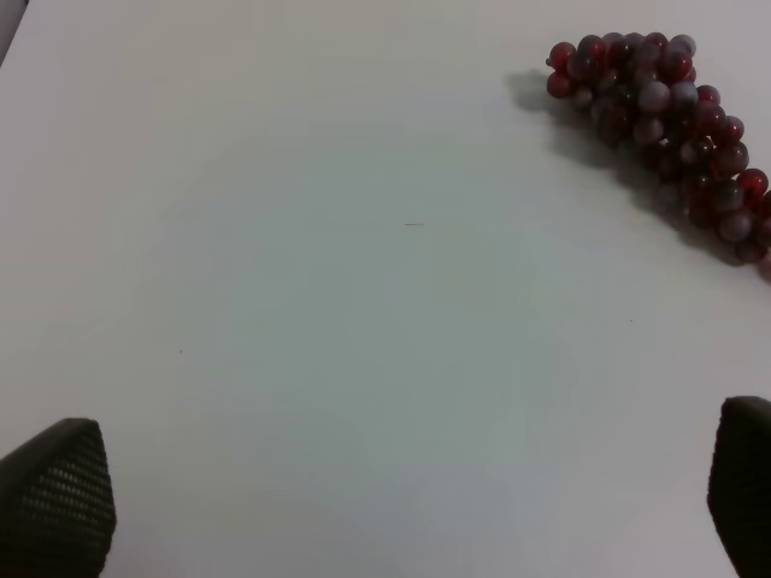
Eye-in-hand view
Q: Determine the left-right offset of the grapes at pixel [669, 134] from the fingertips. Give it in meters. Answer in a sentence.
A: For the fingers to line up with the grapes at pixel [669, 134], the hand should shift 0.170 m to the right.
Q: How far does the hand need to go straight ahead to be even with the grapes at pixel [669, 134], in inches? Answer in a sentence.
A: Only counting the approach direction, the grapes at pixel [669, 134] is forward of the fingertip plane by 13.7 in.
